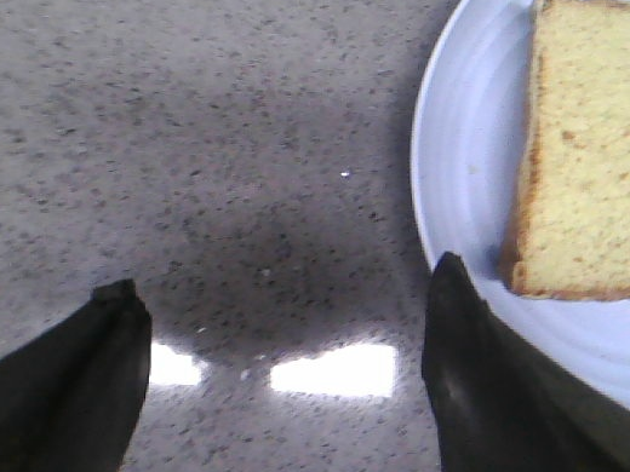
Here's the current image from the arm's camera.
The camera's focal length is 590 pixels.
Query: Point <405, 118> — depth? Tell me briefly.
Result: Point <405, 118> sits 26 cm from the camera.
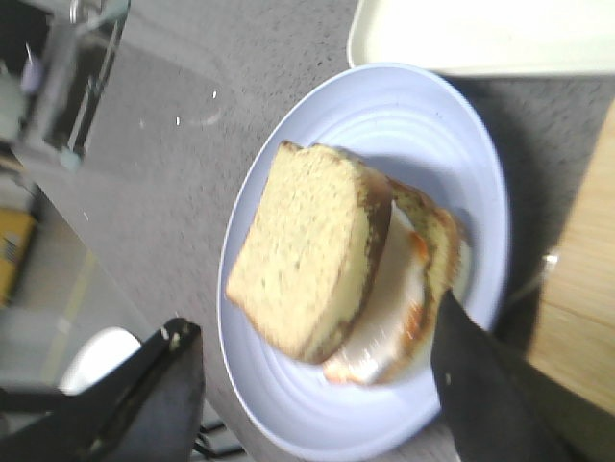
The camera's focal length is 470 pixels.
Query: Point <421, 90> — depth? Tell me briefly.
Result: Point <421, 90> sits 25 cm from the camera.
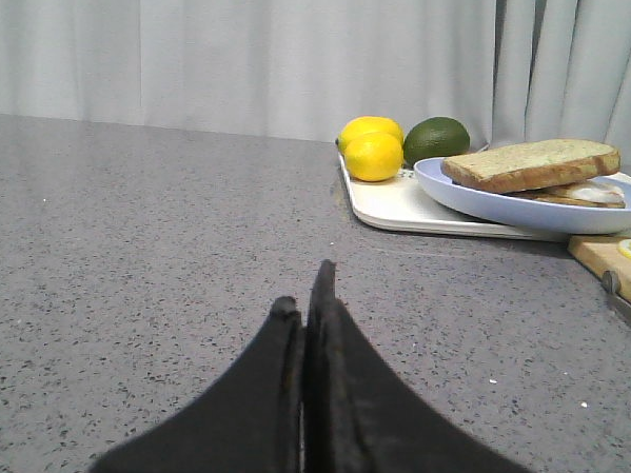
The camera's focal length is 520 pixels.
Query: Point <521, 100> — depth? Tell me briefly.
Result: Point <521, 100> sits 77 cm from the camera.
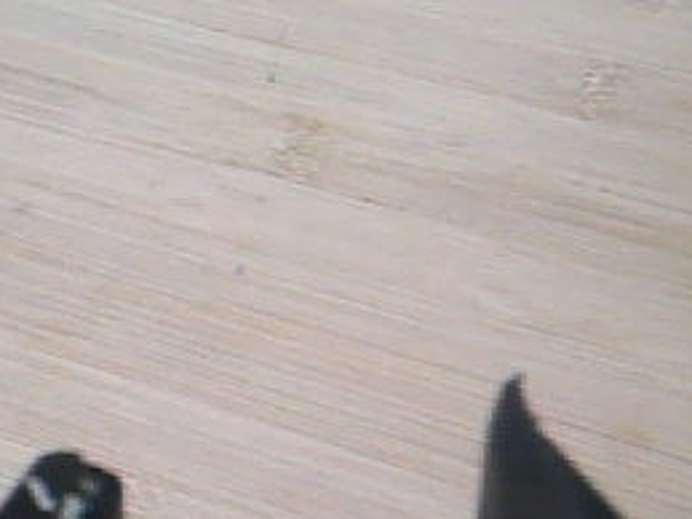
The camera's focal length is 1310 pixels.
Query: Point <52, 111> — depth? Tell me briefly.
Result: Point <52, 111> sits 36 cm from the camera.
